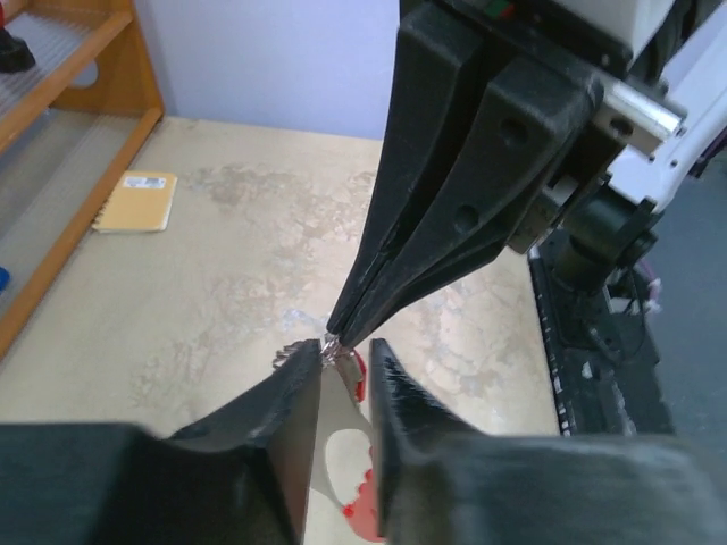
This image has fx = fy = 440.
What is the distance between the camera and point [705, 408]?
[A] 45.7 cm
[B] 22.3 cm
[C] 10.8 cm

[A]

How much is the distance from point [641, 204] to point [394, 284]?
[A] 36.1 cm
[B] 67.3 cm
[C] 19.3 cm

[A]

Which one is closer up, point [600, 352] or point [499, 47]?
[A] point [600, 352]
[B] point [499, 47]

[B]

